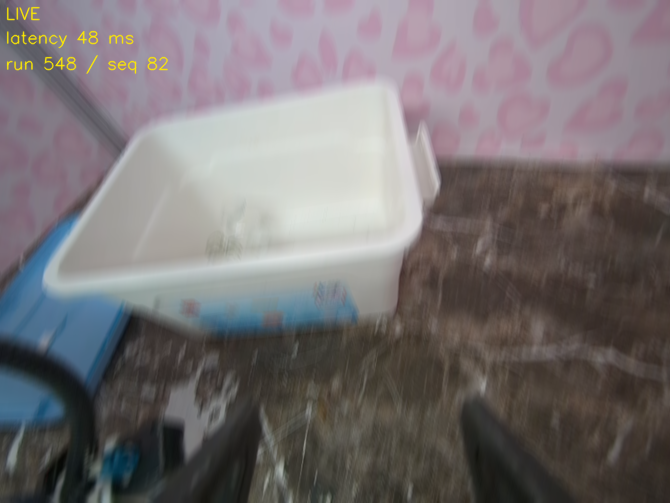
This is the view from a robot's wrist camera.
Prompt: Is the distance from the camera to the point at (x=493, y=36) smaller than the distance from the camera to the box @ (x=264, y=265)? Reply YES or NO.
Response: NO.

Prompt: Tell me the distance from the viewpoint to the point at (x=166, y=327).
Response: 418 millimeters.

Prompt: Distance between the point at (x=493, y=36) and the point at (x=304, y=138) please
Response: 287 millimeters.

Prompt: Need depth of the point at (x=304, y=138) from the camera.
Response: 377 millimeters.

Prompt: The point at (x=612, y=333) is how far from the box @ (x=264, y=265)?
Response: 367 millimeters.

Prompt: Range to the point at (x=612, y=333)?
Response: 279 millimeters.

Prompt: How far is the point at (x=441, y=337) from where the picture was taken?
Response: 320 millimeters.

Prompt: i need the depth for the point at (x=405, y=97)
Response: 462 millimeters.

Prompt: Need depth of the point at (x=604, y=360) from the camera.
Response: 268 millimeters.

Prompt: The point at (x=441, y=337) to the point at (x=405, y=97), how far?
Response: 364 millimeters.

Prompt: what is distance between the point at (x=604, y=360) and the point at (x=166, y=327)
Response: 539 millimeters.

